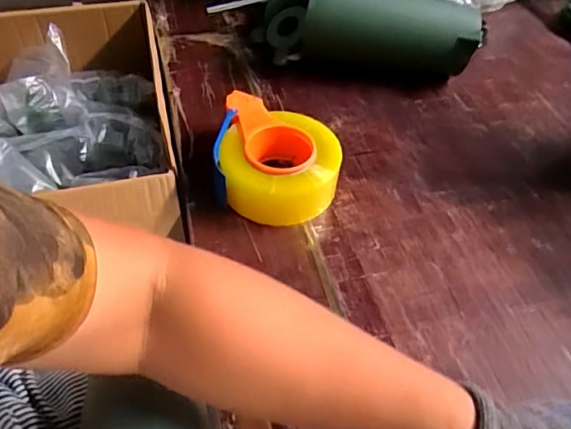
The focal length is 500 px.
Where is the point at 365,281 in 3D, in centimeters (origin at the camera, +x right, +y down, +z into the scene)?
(8.0, 6.8, 50.9)

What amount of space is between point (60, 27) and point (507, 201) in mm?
767

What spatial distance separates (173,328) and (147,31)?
716 mm

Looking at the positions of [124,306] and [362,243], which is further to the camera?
[362,243]

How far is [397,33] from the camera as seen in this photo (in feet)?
2.344

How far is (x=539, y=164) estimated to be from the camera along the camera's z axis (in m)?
0.646

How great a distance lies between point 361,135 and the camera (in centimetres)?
67.2

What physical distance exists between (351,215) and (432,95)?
27.5 centimetres

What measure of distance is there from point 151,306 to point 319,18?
53.8 cm

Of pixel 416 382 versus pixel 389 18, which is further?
pixel 389 18

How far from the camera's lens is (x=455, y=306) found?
0.496 metres

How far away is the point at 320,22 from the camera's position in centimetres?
69.7

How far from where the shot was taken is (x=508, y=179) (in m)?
0.623

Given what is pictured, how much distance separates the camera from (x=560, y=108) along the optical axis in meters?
0.738

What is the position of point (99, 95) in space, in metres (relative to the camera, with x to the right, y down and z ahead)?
(-0.320, -0.204, 0.840)

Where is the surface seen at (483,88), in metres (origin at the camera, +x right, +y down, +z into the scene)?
(0.293, -0.187, 0.755)

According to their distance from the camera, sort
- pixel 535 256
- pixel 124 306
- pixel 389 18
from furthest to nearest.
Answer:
pixel 389 18, pixel 535 256, pixel 124 306

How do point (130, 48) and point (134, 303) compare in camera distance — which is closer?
point (134, 303)

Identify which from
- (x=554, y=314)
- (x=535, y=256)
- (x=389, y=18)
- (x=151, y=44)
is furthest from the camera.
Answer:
(x=151, y=44)

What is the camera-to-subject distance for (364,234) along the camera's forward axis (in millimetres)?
555

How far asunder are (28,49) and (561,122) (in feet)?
2.808

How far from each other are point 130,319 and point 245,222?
293mm

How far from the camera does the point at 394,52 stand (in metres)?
0.739
